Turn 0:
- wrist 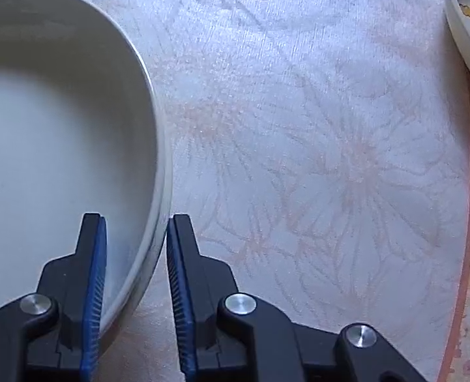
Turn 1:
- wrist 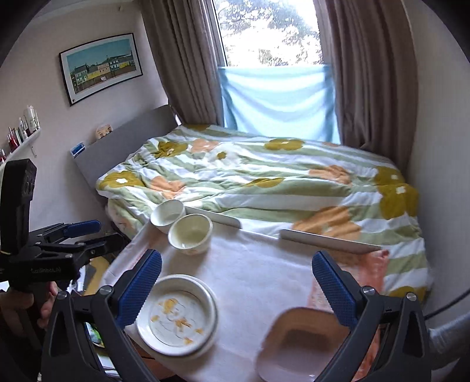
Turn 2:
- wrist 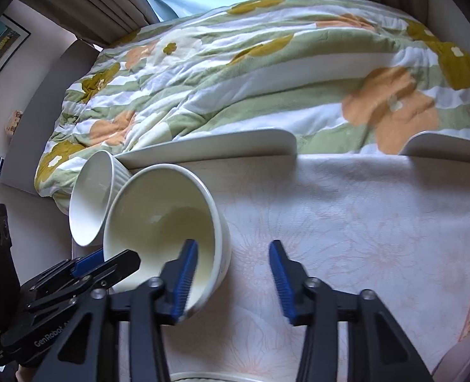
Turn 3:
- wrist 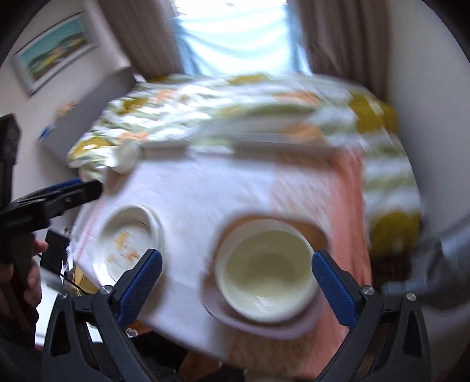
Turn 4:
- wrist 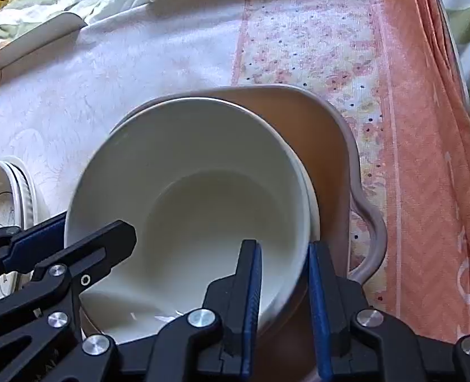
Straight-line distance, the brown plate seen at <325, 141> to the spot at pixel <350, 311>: 8 cm.
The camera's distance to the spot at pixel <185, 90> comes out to 25 cm.
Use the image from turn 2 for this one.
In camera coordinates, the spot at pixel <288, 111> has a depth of 36 cm.
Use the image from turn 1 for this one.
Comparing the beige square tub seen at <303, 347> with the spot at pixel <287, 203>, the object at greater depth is the spot at pixel <287, 203>.
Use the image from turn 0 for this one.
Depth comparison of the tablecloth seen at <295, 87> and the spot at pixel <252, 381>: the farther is the tablecloth seen at <295, 87>.
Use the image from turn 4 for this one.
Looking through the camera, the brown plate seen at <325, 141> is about 14 cm away.
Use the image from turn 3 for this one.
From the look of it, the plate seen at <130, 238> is 29 cm from the camera.
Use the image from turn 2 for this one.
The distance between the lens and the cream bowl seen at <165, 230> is 16 cm.
